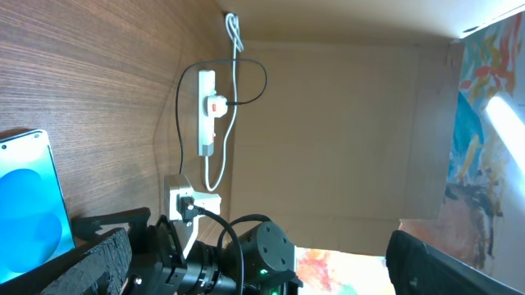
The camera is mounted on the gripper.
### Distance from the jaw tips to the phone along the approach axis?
~0.103 meters

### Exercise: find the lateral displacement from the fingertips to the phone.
left 0.197 meters

